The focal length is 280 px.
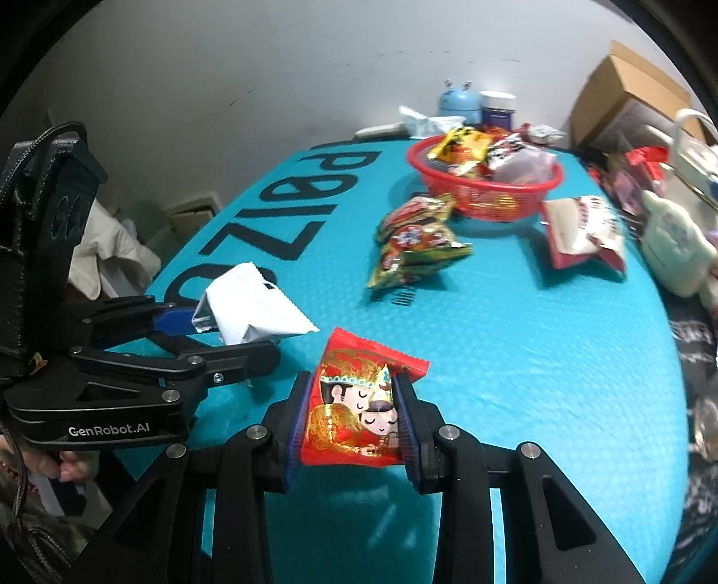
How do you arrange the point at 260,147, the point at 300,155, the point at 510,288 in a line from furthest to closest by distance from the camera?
the point at 260,147
the point at 300,155
the point at 510,288

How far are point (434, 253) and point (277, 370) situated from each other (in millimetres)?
142

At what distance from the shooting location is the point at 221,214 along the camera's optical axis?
0.406 m

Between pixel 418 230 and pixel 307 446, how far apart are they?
0.159 m

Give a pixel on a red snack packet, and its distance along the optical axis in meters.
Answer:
[354,404], 0.105 meters

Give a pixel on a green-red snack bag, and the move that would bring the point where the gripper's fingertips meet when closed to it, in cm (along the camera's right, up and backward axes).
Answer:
[413, 242], offset (4.3, 8.3, -6.4)

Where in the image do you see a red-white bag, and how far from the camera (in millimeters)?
(578,233), 159 millimeters

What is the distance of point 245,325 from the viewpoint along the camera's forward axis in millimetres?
132

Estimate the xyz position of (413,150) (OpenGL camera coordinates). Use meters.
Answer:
(0.069, 0.181, -0.279)

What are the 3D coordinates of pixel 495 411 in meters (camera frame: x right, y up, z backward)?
(0.085, -0.063, -0.141)

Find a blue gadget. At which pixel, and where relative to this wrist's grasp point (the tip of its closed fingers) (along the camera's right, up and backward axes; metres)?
[458,103], offset (0.195, 0.413, -0.254)

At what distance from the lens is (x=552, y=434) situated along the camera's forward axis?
11.9 centimetres

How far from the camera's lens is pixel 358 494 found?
128 millimetres

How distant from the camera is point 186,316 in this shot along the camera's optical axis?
0.506 feet

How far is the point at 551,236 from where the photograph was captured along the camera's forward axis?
0.179 metres

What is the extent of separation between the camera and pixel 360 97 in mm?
488

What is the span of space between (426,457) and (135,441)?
0.316ft

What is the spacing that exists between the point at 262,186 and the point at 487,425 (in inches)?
19.19

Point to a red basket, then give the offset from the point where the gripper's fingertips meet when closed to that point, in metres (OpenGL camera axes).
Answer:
[484, 193], offset (0.115, 0.136, -0.081)

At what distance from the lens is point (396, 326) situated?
198 millimetres

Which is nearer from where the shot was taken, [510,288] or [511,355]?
[511,355]

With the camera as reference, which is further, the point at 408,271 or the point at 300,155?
the point at 300,155
